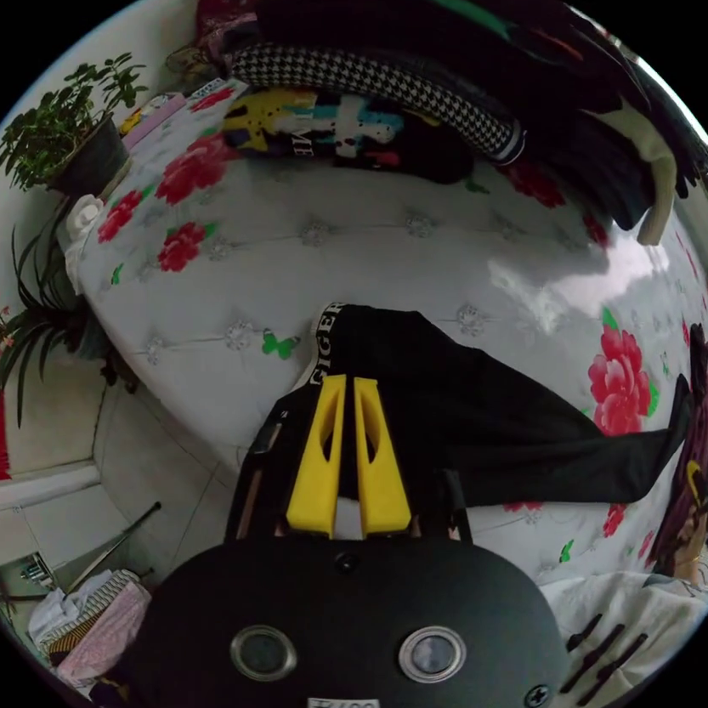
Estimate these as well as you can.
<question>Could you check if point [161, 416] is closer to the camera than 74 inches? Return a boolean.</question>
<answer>true</answer>
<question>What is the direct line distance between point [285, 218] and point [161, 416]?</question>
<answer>Approximately 152.1 centimeters.</answer>
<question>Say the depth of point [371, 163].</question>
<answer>Approximately 29.0 centimeters.</answer>
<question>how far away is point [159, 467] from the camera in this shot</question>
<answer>Depth: 114.7 centimeters.</answer>
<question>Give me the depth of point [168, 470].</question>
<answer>Approximately 114.1 centimeters.</answer>
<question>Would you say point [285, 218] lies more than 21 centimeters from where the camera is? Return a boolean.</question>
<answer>true</answer>
